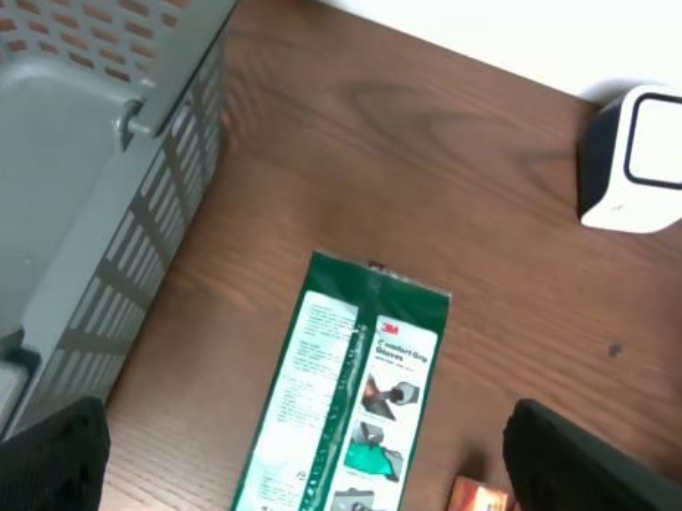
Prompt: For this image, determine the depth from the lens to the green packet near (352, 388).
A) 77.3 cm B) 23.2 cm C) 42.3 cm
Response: C

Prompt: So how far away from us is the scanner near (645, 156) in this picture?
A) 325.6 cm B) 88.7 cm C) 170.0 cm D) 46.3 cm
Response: D

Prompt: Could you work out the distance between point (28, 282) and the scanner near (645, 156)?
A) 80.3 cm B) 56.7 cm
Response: B

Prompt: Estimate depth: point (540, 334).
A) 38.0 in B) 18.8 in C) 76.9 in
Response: B

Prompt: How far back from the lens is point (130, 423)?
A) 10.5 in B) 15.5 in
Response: B

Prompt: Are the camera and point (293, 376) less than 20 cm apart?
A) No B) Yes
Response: A

